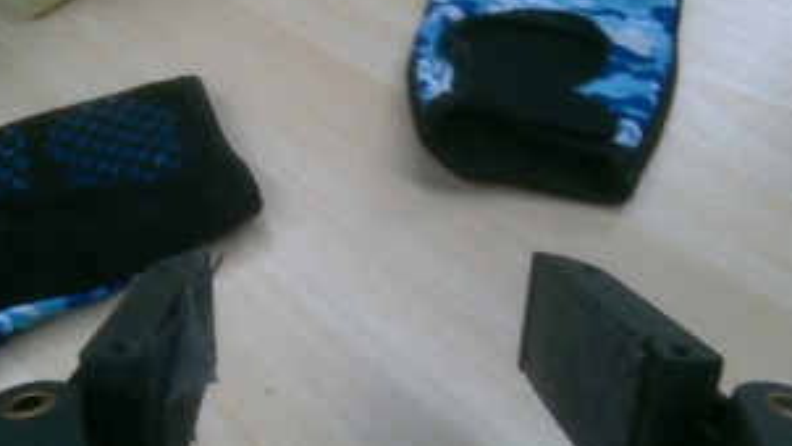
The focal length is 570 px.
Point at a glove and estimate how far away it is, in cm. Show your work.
Pixel: (544, 72)
Endpoints: (416, 43), (672, 86)
Span in the image = sqrt((672 - 416)^2 + (86 - 43)^2) = 260 px
True span: about 8.1 cm
Distance from the camera = focal length * true span / span in the image = 570 * 8.1 / 260 = 17.8 cm
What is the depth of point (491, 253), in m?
0.162
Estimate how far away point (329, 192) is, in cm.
17.9
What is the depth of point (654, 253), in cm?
15.6
